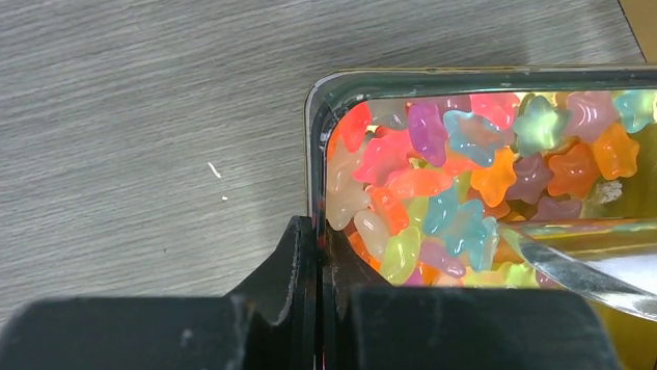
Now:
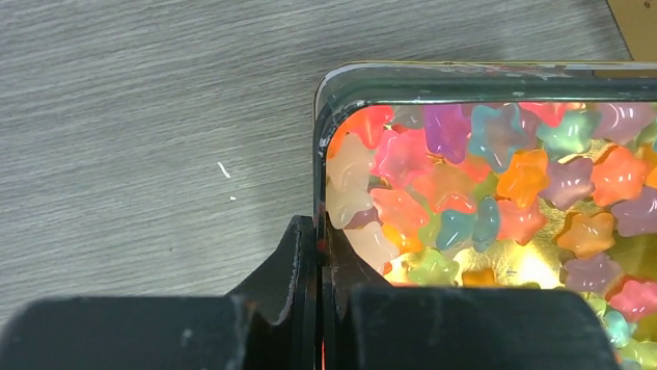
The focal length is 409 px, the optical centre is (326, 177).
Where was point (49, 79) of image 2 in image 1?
[33, 83]
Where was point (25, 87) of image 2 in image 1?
[10, 92]
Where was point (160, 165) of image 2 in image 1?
[150, 167]
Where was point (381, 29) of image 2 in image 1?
[371, 21]
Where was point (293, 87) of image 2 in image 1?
[281, 84]
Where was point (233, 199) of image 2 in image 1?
[224, 199]
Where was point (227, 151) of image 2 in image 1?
[217, 151]
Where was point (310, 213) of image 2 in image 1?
[308, 212]
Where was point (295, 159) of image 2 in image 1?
[286, 157]
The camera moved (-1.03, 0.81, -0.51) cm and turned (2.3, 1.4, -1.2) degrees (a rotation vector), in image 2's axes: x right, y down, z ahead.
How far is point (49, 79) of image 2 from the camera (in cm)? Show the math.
Match in image 1: (33, 83)
Lens distortion: small
Without the rotation = (33, 83) rotated by (-2.3, -1.4, 1.2) degrees = (22, 92)
Disparity in x = 22 − 49 = -27 px
Pixels from centre = 22 − 326 = -304 px
Depth = (focal length × move right − pixels from centre × move ahead) / disparity = (409 × (-1.03) − (-304) × (-0.51)) / (-27) = (-421.27 − 155.04) / (-27) = -576.31 / (-27) = 21.3 cm
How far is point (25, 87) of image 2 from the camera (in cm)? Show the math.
Match in image 1: (10, 92)
Lens distortion: small
Without the rotation = (10, 92) rotated by (-2.3, -1.4, 1.2) degrees = (-2, 101)
Disparity in x = -2 − 25 = -27 px
Pixels from centre = -2 − 326 = -328 px
Depth = (focal length × move right − pixels from centre × move ahead) / disparity = (409 × (-1.03) − (-328) × (-0.51)) / (-27) = (-421.27 − 167.28) / (-27) = -588.55 / (-27) = 21.8 cm
